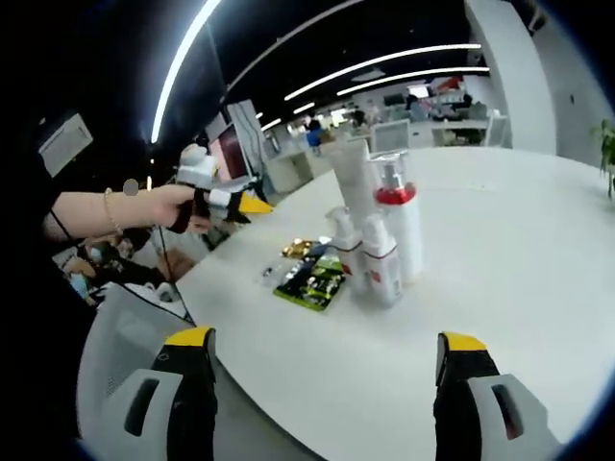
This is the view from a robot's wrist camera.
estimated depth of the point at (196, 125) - 0.629 m.
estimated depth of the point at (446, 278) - 0.230 m.
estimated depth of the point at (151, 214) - 0.234 m.
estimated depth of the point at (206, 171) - 0.293 m.
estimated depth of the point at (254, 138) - 4.158 m.
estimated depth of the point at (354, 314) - 0.240 m.
